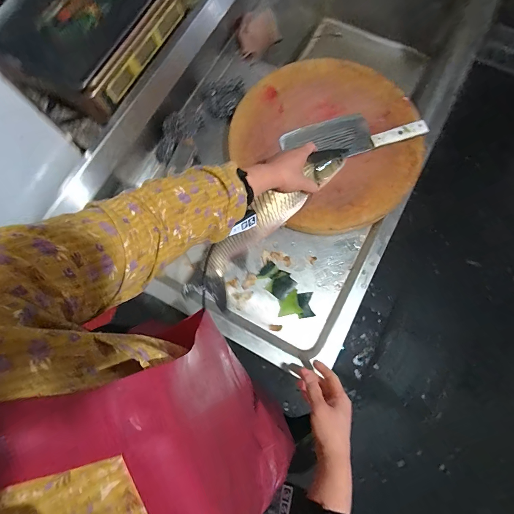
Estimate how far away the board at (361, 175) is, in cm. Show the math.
Opposite edges: (228, 146), (425, 146)
Real span: about 42.9 cm
Span in pixels = 425 - 228 = 197 px
Focal length: about 300 px
Distance from the camera = focal length * real span / span in pixels = 300 * 42.9 / 197 = 65.3 cm
